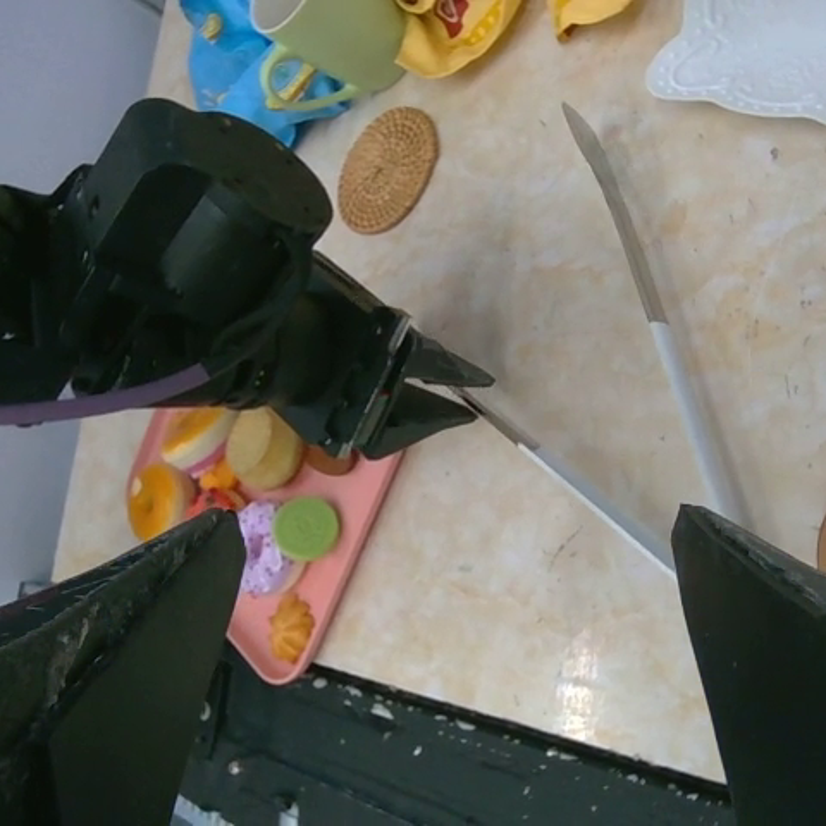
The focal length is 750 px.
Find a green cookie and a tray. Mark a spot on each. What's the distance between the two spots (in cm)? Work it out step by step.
Green cookie: pixel (305, 523), depth: about 50.3 cm
Tray: pixel (355, 491), depth: about 50.9 cm
Difference in the image plane: about 3.9 cm
Depth difference = 50.9 - 50.3 = 0.6 cm
Straight-line distance = sqrt(difference in the image plane^2 + depth difference^2) = sqrt(3.9^2 + 0.6^2) = 3.9 cm
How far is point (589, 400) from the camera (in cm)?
41.3
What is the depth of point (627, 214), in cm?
42.0
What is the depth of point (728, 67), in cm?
38.7
